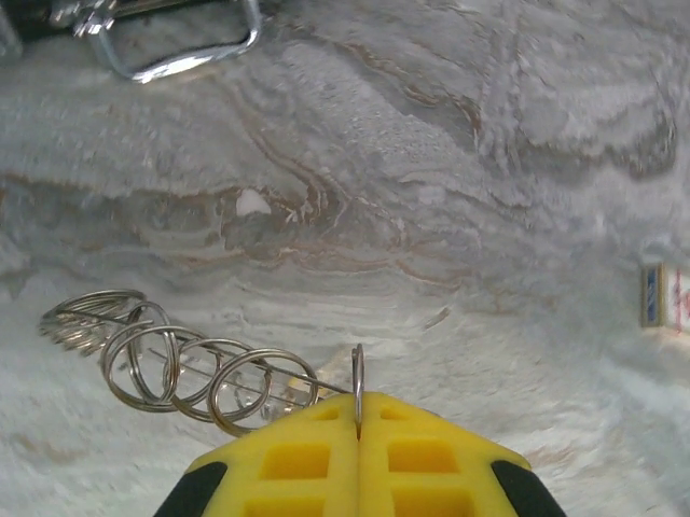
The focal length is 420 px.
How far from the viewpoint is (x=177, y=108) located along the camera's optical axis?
267 mm

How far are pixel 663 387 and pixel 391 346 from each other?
0.254 metres

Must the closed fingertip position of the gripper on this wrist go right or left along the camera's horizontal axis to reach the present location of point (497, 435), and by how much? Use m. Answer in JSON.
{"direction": "right", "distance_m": 0.101}

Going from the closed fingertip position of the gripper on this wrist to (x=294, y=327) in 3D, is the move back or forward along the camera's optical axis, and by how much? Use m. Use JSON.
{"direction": "forward", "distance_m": 0.169}

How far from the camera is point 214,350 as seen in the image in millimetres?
240

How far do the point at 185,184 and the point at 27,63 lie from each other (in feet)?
0.365

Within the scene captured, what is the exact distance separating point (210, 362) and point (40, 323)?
0.291 feet

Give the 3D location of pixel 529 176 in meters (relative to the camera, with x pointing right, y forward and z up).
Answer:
(0.151, 0.355, 0.070)

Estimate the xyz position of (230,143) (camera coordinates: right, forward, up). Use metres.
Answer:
(-0.078, 0.273, 0.075)

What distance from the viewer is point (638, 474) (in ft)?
1.069

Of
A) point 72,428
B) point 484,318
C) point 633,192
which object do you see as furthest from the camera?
point 633,192

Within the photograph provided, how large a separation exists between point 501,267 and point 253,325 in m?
0.191

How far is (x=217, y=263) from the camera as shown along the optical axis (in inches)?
10.02

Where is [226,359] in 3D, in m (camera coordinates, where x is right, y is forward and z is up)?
(-0.071, 0.242, -0.057)

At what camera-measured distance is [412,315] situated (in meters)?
0.291

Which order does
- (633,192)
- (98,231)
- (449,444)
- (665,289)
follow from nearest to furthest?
1. (449,444)
2. (98,231)
3. (665,289)
4. (633,192)

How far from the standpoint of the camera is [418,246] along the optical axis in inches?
11.98

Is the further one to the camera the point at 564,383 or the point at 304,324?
the point at 564,383

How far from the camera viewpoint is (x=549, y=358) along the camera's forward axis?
0.322 meters

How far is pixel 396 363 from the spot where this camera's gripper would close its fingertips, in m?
0.192

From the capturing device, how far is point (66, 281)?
0.226m

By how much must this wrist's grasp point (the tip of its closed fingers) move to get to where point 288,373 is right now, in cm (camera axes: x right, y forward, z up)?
(-3.8, 15.6, -3.2)

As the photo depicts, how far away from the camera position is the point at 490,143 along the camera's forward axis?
0.348 meters

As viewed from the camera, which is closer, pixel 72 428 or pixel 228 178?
pixel 72 428

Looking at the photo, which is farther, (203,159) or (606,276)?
(606,276)

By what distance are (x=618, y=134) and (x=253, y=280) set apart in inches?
14.82

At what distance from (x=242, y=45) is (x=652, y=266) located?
381mm
